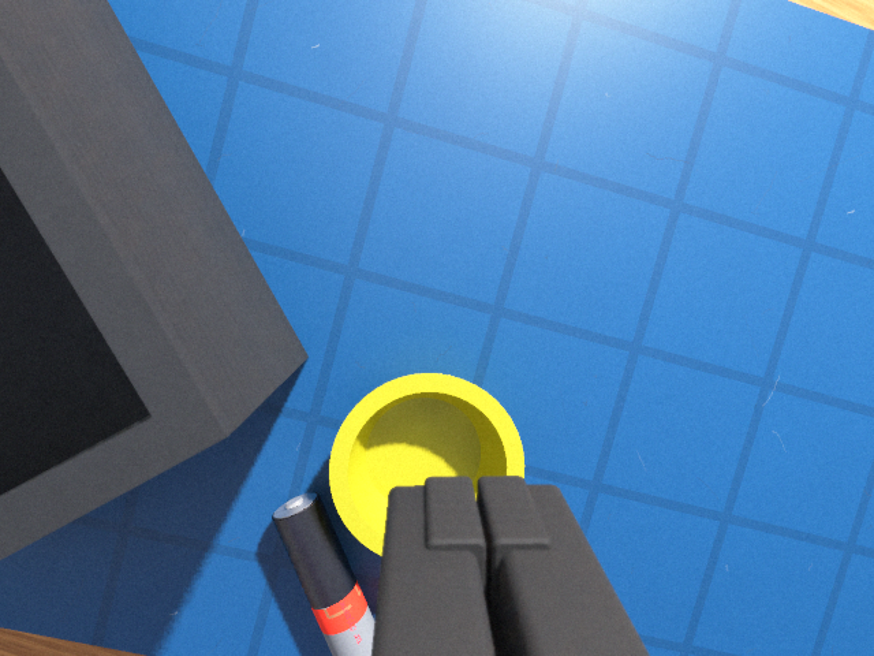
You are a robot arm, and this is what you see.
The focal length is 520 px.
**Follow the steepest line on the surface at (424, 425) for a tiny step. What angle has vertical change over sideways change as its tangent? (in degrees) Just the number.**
0

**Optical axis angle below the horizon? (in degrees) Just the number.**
82

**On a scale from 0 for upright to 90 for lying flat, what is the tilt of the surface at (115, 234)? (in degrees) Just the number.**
1

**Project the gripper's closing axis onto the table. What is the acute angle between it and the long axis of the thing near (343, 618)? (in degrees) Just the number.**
69

